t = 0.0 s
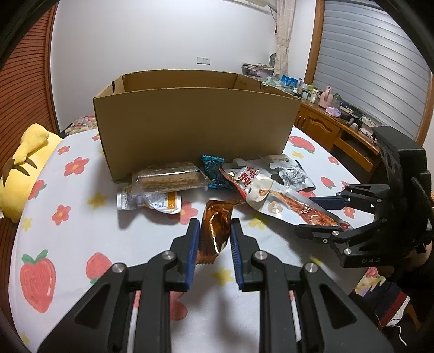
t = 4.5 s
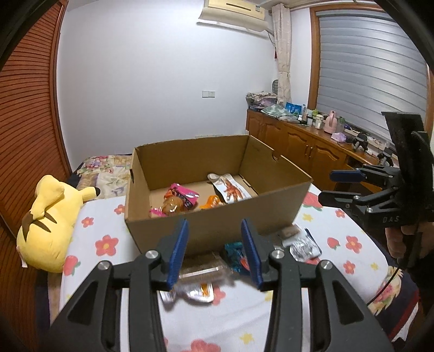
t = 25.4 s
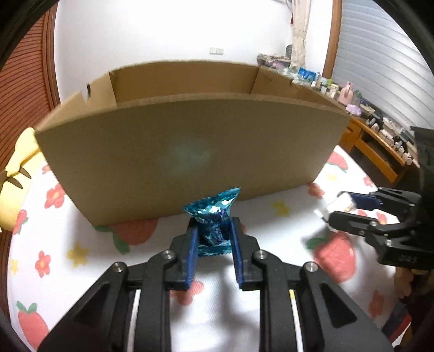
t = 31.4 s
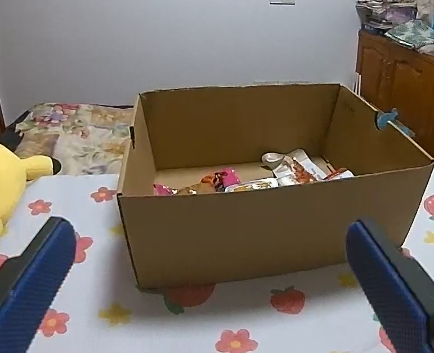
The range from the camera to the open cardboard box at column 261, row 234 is 12.3 inches.
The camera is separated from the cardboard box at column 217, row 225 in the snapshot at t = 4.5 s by 8.9 inches.
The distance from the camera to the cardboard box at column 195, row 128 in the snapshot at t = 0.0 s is 8.0 inches.
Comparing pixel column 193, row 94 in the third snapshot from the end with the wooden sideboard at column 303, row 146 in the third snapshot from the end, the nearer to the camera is the wooden sideboard at column 303, row 146 in the third snapshot from the end.
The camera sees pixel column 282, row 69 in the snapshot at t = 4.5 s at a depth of 65.7 inches.
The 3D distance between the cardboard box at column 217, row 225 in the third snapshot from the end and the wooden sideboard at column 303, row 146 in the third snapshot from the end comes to 60.5 inches.
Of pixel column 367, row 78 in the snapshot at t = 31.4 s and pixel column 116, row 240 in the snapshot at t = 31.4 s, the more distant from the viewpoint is pixel column 367, row 78 in the snapshot at t = 31.4 s.
